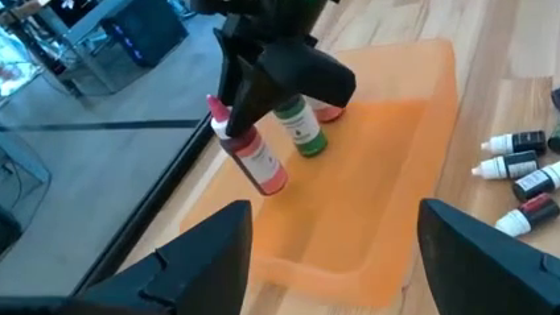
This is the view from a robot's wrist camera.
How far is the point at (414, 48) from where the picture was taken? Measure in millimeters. 410
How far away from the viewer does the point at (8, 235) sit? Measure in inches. 96.7
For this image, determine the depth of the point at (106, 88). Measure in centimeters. 348.4
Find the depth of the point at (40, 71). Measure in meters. 3.900
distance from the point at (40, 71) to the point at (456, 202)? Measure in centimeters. 431.0
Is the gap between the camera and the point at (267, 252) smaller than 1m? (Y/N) Y
